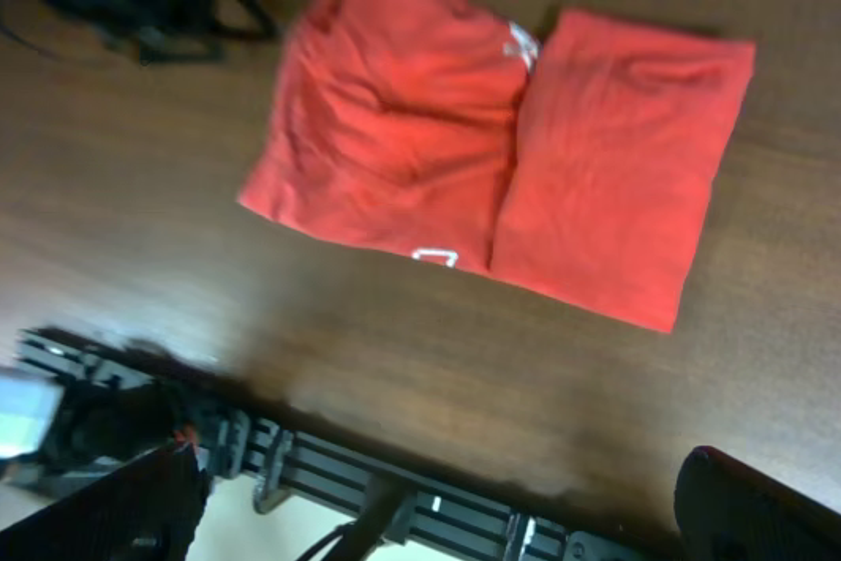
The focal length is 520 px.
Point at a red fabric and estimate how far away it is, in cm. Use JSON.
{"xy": [399, 144], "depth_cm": 45.0}
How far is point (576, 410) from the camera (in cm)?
43.2
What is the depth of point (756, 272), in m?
0.400
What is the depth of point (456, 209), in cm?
44.5
